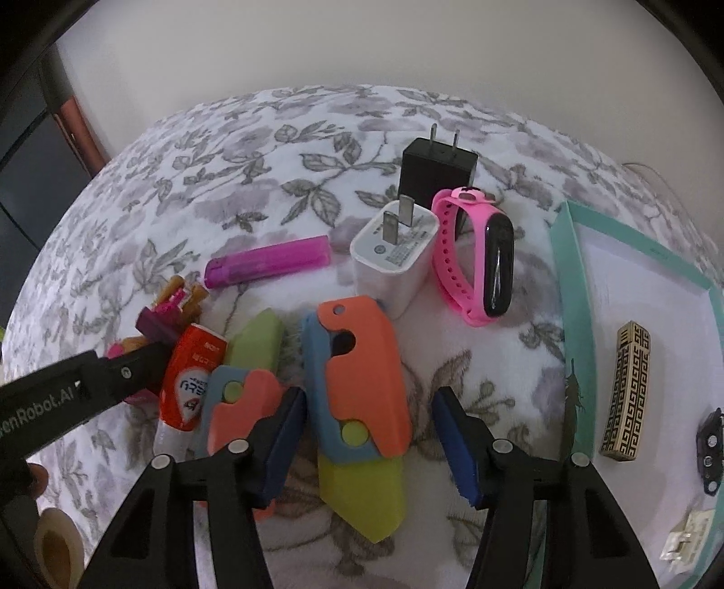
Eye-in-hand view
The pink wristband @ [480, 258] lies at roughly 10.7 cm from the camera.
The z-distance from the camera to the teal tray @ [573, 317] is 12.1 cm.
From the viewpoint of this photo, the surface at [166, 337] is 11.8 cm away.
Judging by eye, the surface at [549, 323] is 13.5 cm from the camera.
In this photo, of the red tube @ [190, 381] and the purple lighter @ [267, 267], the one closer to the camera is the red tube.
Between the smaller orange knife @ [240, 408] and the surface at [251, 103], the one more in the foreground is the smaller orange knife @ [240, 408].
Looking through the camera, the black charger @ [437, 172] is about 12.8 cm away.
The image puts the surface at [410, 83] at a depth of 29.7 cm.
